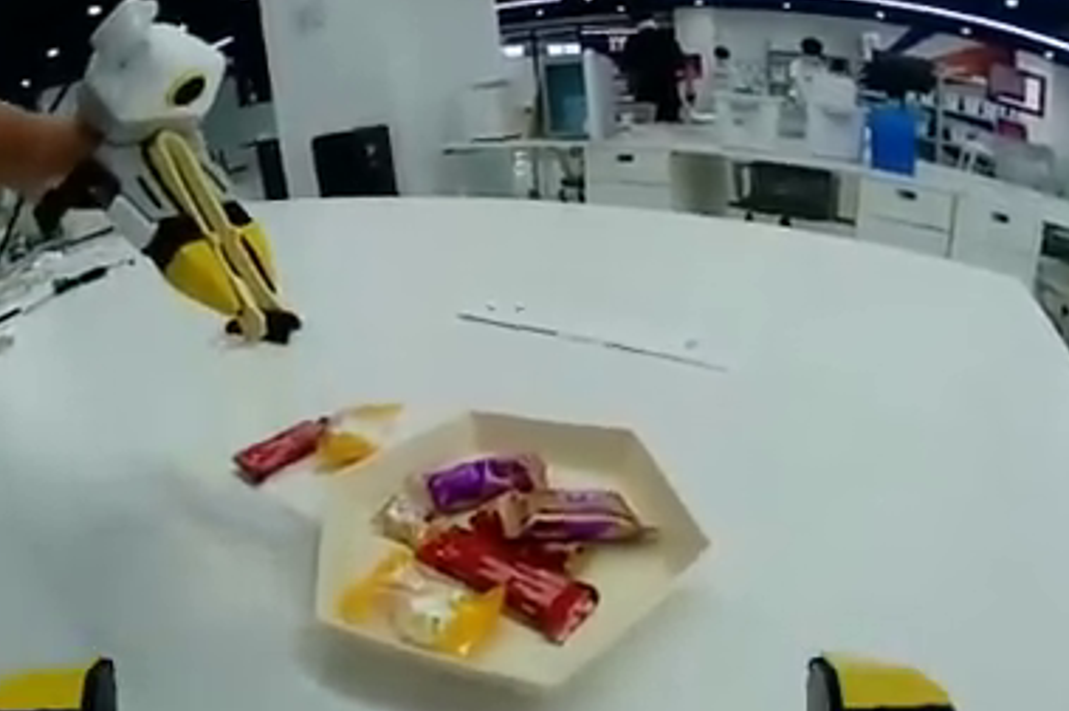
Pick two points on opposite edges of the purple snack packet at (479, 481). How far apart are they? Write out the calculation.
Physical size ≈ 7.7 cm
Edges: (424, 498), (543, 462)
Size in the image = √((543 - 424)² + (498 - 462)²) = 124 px
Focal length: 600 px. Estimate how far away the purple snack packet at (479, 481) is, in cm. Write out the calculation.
Distance = focal length × physical size / size in the image = 600 × 7.7 / 124 = 37.3 cm
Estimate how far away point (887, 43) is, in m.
4.414
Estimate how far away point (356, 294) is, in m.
0.776
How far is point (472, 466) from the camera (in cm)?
36.4
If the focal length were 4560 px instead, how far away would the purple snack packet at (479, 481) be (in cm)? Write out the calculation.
Distance = focal length × physical size / size in the image = 4560 × 7.7 / 124 = 283.2 cm
